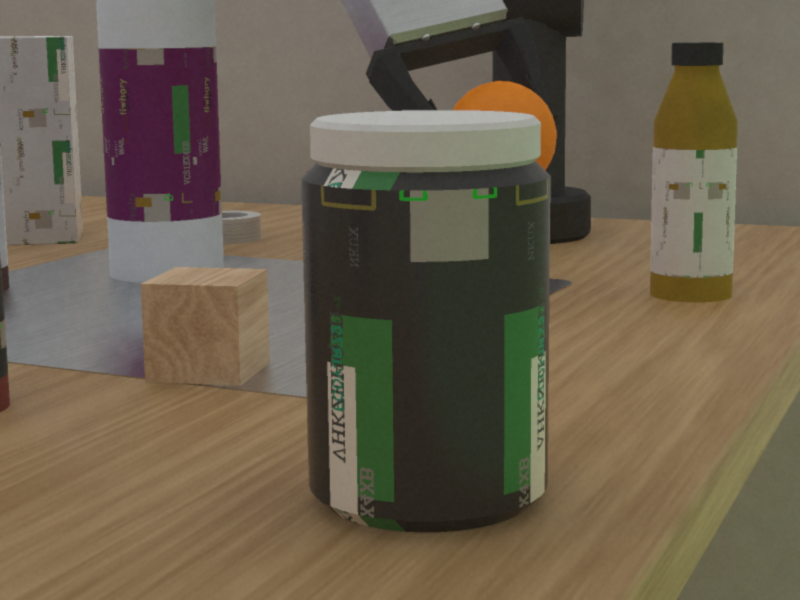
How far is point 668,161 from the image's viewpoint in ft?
2.79

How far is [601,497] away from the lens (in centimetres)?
51.3

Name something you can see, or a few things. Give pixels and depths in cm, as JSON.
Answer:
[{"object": "jar", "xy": [427, 317], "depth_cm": 46.0}, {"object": "bottle", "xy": [694, 180], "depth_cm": 84.6}]

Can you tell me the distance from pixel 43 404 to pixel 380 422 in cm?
23.4

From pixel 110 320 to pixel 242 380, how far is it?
176 mm

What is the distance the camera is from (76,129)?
1.15 meters

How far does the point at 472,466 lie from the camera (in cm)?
47.2

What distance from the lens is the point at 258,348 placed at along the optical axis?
699 mm

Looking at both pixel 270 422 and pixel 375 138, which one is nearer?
pixel 375 138

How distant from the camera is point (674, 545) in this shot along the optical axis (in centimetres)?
48.3

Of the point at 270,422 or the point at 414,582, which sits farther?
the point at 270,422

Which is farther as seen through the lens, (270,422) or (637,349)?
(637,349)

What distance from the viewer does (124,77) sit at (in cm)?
91.9

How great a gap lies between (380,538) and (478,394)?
58 mm

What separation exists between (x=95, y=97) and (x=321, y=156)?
1.01 meters

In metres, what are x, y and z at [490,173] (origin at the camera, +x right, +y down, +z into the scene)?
(0.029, -0.040, 0.461)

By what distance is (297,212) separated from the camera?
1.28m

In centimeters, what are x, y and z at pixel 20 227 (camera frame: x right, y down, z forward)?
(-29.0, -5.5, 110.8)
